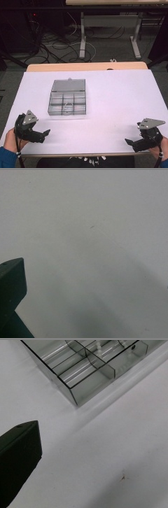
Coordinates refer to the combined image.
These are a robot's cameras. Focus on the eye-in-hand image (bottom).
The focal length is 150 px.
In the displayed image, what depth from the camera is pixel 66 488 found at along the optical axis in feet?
0.528

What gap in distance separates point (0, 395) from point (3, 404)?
0.019 m

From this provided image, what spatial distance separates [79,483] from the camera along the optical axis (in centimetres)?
16.0

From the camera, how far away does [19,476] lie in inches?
3.05

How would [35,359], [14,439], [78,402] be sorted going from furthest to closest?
[35,359], [78,402], [14,439]

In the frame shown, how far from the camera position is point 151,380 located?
0.194 meters

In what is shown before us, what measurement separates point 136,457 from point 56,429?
0.100 m

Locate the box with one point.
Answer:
[95,364]

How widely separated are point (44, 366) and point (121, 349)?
119 millimetres

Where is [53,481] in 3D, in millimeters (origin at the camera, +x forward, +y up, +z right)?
(167, -61, -32)

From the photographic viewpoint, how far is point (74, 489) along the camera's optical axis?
0.520ft

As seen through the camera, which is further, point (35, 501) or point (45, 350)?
point (45, 350)

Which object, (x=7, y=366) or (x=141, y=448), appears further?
(x=7, y=366)

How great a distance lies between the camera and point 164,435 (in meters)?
0.161

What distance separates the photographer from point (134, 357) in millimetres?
191

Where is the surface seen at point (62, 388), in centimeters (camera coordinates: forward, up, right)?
(19.0, 4.4, -2.5)

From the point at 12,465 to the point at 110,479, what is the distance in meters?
0.108

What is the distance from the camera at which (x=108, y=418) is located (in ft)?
0.606
